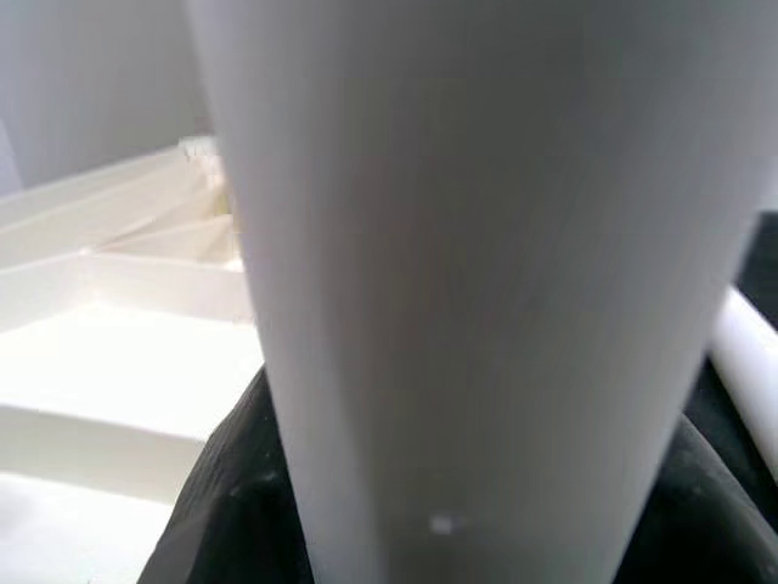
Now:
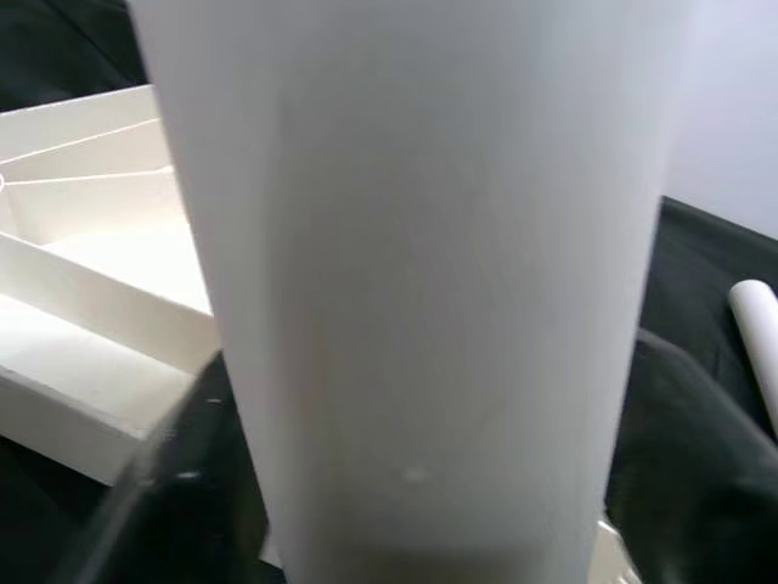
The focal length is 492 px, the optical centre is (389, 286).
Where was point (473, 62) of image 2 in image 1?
out of view
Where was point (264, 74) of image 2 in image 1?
out of view
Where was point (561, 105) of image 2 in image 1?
out of view
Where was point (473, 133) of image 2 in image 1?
out of view
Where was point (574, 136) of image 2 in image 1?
out of view
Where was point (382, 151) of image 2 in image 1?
out of view
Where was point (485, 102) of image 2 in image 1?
out of view
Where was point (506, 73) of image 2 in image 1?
out of view
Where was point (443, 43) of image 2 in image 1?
out of view
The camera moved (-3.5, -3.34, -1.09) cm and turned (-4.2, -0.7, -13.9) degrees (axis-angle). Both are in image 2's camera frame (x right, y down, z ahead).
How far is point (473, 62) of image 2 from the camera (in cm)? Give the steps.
Match in image 1: out of view, so can't triangulate
Estimated depth ≈ 4.1 cm
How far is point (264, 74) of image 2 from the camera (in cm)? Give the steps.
Match in image 1: out of view, so can't triangulate
Estimated depth ≈ 4.5 cm
